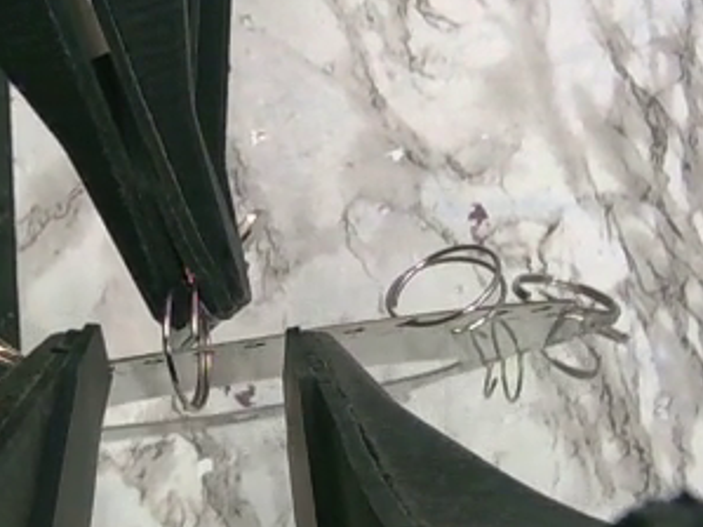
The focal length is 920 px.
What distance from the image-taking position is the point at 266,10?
44.1 centimetres

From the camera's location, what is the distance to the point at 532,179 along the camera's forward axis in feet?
1.455

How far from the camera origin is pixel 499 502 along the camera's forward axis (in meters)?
0.080

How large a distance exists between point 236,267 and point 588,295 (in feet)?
0.973

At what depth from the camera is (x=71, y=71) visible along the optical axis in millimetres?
136

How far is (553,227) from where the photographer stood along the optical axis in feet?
1.441

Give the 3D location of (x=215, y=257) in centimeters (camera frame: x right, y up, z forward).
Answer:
(-2.4, 0.1, 15.9)

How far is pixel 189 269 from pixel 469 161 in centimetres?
29.6

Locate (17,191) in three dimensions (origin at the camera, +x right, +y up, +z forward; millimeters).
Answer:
(-148, 32, 394)

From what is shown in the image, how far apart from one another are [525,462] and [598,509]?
0.035 metres

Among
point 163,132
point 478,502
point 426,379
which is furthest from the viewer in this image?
point 426,379

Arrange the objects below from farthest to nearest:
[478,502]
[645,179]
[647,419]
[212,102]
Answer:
1. [645,179]
2. [647,419]
3. [212,102]
4. [478,502]

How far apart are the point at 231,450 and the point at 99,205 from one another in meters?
0.248

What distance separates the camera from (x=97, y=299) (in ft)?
1.273

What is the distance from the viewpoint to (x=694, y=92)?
0.474 m

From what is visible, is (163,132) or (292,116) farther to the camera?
(292,116)

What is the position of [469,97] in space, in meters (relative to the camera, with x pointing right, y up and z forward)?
(0.055, 0.079, 0.449)

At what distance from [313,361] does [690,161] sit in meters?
0.381

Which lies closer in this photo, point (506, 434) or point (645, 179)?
point (506, 434)

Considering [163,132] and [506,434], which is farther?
[506,434]

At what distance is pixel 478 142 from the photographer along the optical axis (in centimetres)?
44.3

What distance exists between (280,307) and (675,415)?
17.9 centimetres

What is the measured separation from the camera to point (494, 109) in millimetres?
450
